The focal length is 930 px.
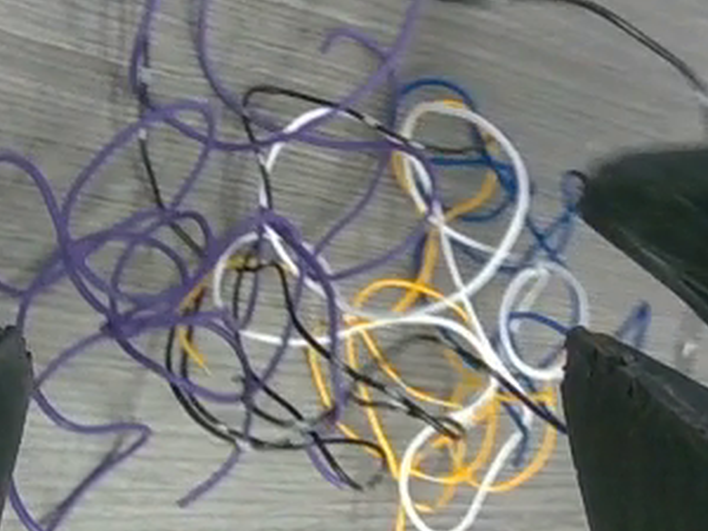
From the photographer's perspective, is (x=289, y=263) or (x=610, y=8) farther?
(x=610, y=8)

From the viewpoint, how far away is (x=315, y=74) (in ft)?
0.801

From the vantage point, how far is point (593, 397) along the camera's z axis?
0.443 feet

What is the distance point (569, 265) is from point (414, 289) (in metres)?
0.063

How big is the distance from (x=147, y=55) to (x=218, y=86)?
2.0 cm

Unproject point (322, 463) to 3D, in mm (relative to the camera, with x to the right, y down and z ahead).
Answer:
(-9, 56, 266)

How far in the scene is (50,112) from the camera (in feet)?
0.683

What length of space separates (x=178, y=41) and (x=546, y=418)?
6.81 inches

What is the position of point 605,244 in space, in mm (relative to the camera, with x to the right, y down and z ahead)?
(84, -7, 315)

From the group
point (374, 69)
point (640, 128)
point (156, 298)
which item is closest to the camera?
point (156, 298)

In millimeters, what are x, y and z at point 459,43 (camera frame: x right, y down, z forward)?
(30, -64, 268)

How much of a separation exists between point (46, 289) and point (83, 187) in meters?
0.025

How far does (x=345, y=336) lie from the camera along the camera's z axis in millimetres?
263

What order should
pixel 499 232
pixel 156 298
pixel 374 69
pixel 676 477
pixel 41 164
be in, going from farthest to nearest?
pixel 499 232
pixel 374 69
pixel 156 298
pixel 41 164
pixel 676 477

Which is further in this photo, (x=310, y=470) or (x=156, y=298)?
(x=310, y=470)

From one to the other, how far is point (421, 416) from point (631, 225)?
0.388 ft

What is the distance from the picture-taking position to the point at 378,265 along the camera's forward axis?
0.265 m

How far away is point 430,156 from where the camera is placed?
0.269 meters

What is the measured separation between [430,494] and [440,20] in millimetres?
143

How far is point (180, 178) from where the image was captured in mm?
228

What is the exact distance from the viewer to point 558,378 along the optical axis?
0.312 metres

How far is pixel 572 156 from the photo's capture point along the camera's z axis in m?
0.300

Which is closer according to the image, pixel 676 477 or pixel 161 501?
pixel 676 477
